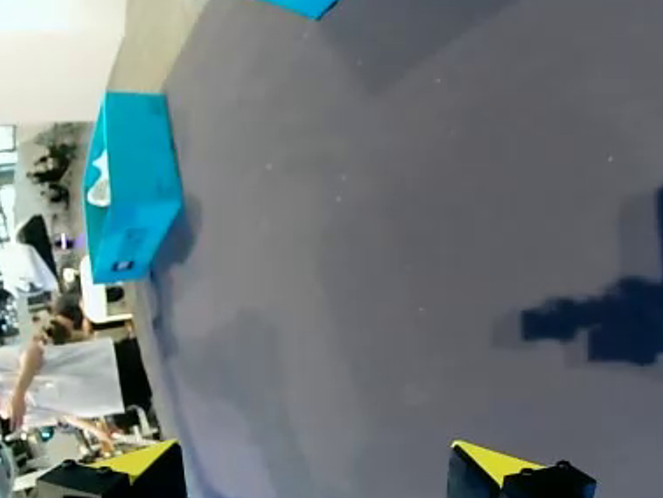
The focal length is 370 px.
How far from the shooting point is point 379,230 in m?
0.327

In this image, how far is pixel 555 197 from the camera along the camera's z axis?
0.217 m

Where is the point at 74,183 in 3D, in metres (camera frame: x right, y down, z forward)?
(-5.301, -1.628, 6.318)

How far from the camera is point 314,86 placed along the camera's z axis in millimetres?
379

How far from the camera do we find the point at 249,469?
0.534 meters

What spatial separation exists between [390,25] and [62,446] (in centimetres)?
653.5

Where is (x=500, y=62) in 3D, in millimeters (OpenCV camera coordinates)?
(127, -147, 234)

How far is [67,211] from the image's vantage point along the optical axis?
631.4 centimetres

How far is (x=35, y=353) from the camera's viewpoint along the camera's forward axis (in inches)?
46.84

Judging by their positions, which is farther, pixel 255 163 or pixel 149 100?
pixel 149 100

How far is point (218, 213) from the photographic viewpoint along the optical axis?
0.540 m

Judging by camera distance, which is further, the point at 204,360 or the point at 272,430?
the point at 204,360

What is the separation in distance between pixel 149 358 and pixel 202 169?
2.006ft

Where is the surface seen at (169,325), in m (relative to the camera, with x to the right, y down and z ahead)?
(-0.358, 0.159, 0.745)

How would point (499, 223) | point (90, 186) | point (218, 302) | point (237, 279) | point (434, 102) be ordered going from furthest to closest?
point (90, 186)
point (218, 302)
point (237, 279)
point (434, 102)
point (499, 223)

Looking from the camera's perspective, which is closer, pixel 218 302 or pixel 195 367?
pixel 218 302

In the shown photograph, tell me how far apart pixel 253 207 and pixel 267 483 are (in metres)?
0.426

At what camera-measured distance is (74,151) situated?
6.259 metres

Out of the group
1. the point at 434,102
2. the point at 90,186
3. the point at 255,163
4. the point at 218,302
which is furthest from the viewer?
the point at 90,186

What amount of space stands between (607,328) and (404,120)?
0.745ft

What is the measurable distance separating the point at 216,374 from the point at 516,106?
0.581 metres

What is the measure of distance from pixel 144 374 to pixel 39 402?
56.5 centimetres

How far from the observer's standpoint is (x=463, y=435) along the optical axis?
0.265 metres
